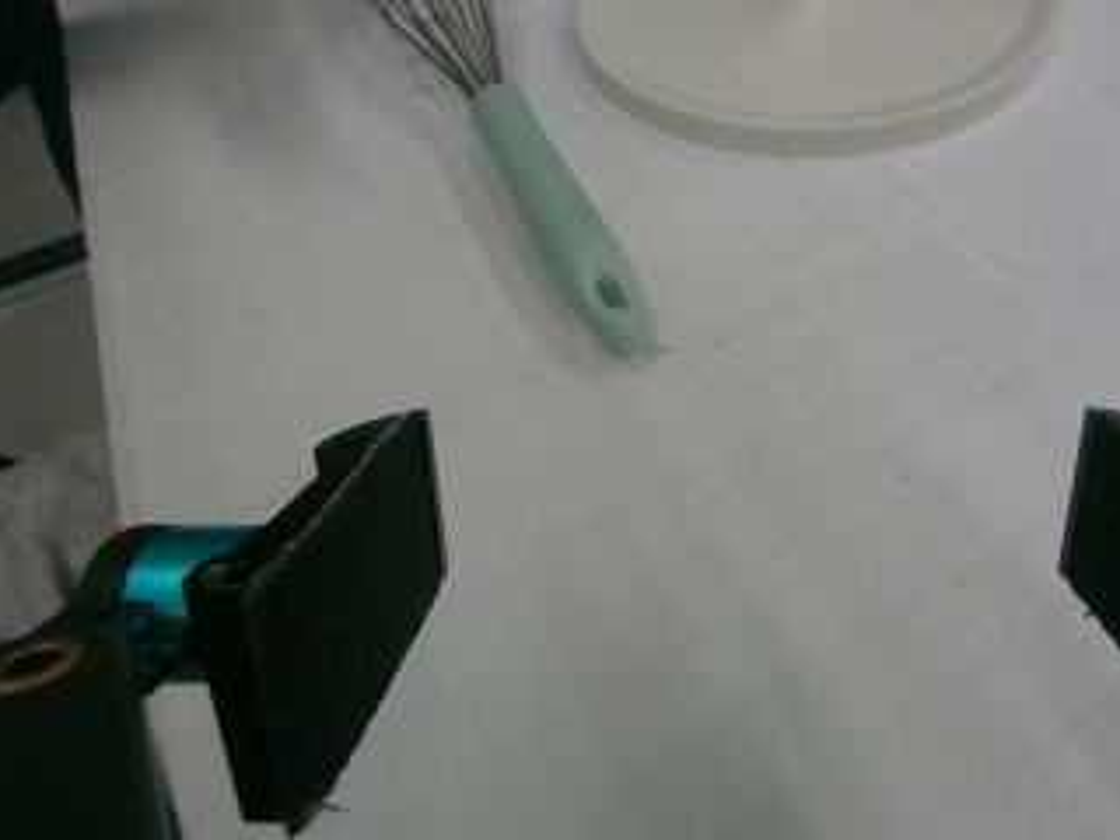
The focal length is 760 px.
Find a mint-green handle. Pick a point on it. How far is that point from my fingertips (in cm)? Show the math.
Where the fingertips would meet: at (731, 463), depth ≈ 11.2 cm
Mint-green handle: at (593, 271), depth ≈ 23.6 cm
Ahead = object depth - fingertip depth = 23.6 - 11.2 = 12.4 cm
Right of the fingertips ≈ -3.3 cm
Down from the fingertips ≈ -5.2 cm
Straight-line distance = √(ahead² + right² + down²) = √(12.4² + (-3.3)² + (-5.2)²) = 13.8 cm
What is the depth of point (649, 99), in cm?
29.8
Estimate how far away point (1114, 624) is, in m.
0.089
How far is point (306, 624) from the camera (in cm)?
6.8
